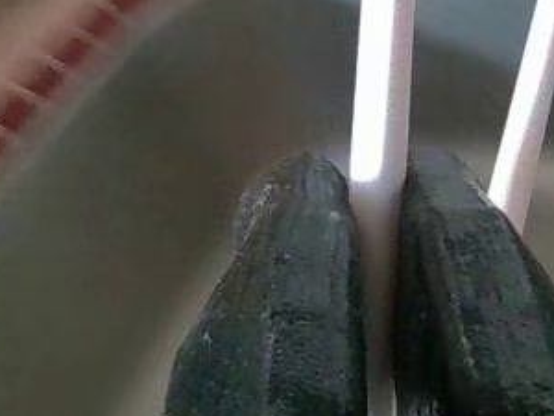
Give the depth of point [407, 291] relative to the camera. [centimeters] 7.5
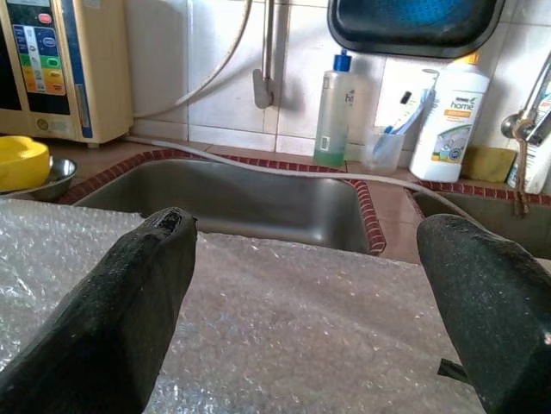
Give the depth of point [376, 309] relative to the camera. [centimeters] 26.6
